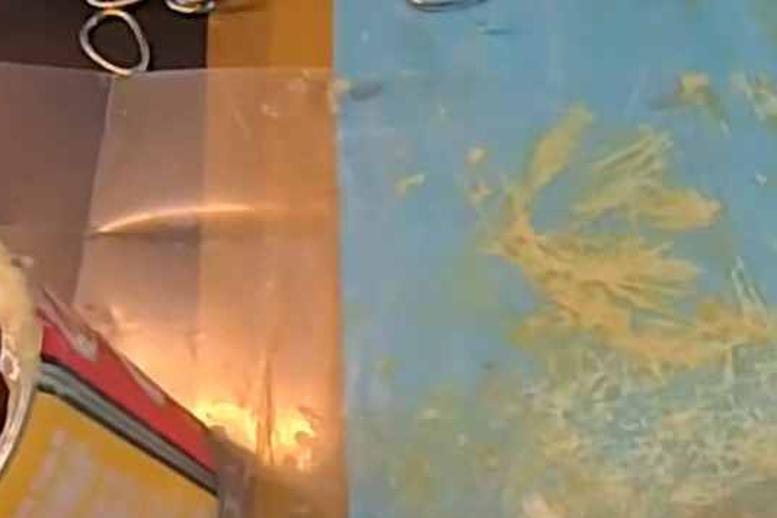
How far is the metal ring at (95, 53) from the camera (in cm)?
31.1
